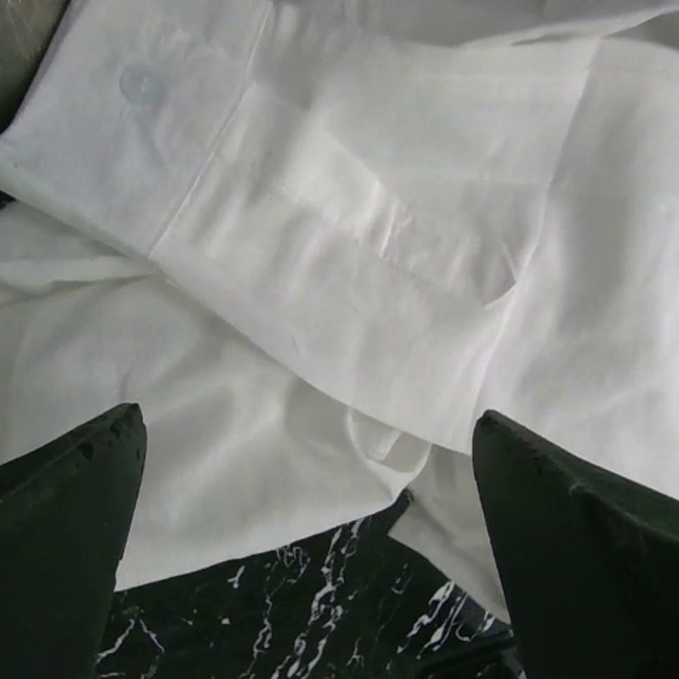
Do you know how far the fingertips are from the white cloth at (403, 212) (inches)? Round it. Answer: 4 inches
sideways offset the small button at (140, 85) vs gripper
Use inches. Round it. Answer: Left 2 inches
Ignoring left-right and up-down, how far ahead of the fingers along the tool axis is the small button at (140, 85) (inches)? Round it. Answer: 4 inches
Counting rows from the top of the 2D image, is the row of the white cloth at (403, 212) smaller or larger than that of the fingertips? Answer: Smaller
